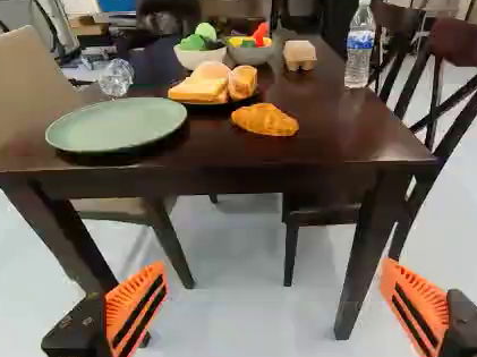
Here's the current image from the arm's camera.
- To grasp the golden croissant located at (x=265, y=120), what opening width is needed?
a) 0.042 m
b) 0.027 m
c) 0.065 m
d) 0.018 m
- c
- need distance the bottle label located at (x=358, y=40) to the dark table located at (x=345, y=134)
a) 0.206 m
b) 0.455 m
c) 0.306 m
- c
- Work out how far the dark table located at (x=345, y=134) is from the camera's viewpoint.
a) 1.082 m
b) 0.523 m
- b
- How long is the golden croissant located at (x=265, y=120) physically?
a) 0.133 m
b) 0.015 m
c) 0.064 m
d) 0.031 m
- a
